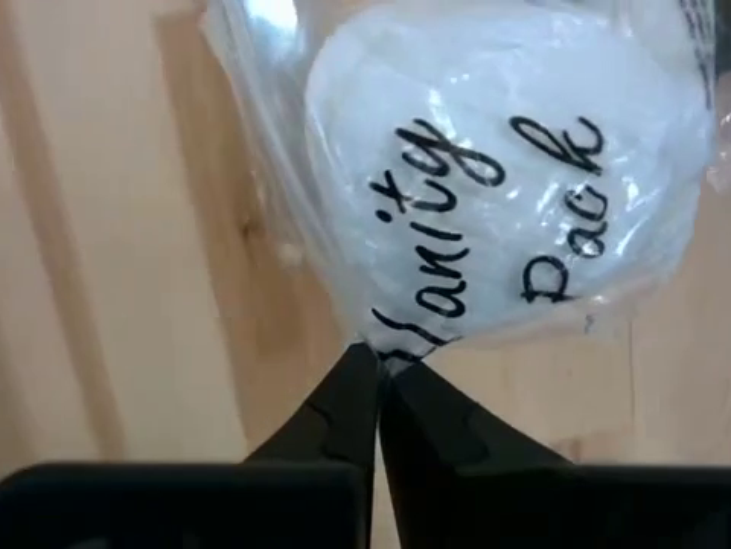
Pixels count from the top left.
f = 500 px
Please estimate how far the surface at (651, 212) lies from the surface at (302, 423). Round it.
3 inches
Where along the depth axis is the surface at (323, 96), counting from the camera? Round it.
3 inches
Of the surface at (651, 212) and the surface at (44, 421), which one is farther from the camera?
The surface at (44, 421)
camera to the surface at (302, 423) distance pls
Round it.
3 inches
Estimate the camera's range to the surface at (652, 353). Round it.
7 inches
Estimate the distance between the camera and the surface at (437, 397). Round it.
3 inches
